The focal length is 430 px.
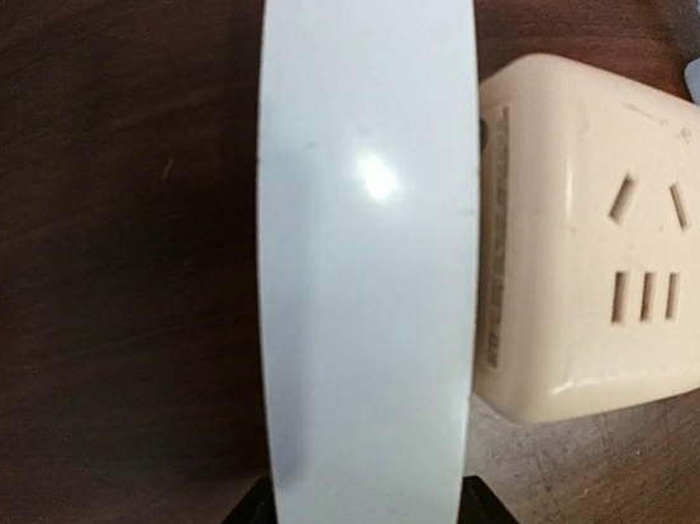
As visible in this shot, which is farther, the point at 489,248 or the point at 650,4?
the point at 650,4

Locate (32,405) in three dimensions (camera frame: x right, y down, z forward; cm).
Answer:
(-9.4, 4.1, 9.7)

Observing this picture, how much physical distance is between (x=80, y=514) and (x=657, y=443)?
213 mm

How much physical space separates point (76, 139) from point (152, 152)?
0.02 m

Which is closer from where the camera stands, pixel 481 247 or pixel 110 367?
pixel 481 247

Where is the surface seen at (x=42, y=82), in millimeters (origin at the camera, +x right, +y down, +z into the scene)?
(-85, -50, 90)

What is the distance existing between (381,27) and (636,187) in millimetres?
44

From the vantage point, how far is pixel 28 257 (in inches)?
3.69

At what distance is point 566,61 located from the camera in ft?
0.17

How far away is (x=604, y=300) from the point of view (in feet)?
0.17

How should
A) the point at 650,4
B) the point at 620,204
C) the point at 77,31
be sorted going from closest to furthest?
1. the point at 620,204
2. the point at 77,31
3. the point at 650,4

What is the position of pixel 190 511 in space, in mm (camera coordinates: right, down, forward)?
(-48, 74, 106)

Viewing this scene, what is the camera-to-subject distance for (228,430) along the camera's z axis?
10.6 centimetres

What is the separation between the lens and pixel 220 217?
10.0 centimetres

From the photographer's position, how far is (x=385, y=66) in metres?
0.06

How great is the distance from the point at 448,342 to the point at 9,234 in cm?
11.5

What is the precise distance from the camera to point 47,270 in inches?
3.74

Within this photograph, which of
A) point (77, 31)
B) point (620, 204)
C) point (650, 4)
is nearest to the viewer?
point (620, 204)

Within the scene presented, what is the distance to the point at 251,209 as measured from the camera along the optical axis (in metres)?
0.10

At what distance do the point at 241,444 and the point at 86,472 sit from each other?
0.05 metres

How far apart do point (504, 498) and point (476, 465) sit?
0.066 ft

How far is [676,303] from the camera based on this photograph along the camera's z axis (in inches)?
2.10
